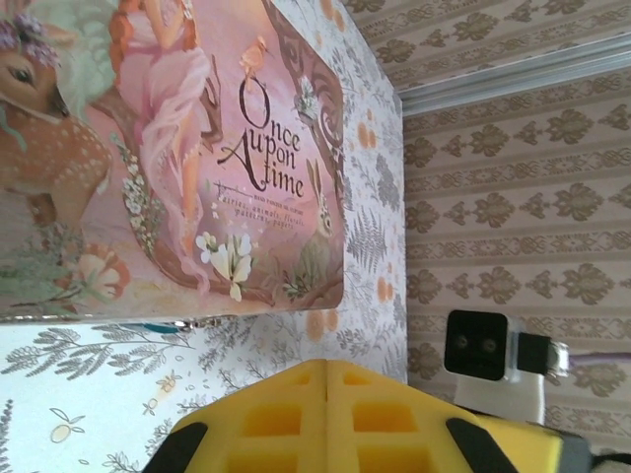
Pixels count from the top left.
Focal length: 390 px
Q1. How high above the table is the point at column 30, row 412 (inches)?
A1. 0.0

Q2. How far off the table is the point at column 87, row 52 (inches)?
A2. 3.4

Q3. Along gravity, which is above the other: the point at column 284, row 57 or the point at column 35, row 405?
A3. point at column 284, row 57

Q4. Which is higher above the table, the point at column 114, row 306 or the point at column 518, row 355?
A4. point at column 518, row 355

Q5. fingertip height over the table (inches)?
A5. 6.3

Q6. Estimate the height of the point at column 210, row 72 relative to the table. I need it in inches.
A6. 3.3

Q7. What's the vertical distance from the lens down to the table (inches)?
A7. 8.1

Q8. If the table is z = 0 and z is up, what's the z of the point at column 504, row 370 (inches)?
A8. 7.4

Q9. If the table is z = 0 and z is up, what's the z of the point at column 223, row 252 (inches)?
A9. 3.3

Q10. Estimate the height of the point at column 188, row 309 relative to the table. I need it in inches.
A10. 3.4

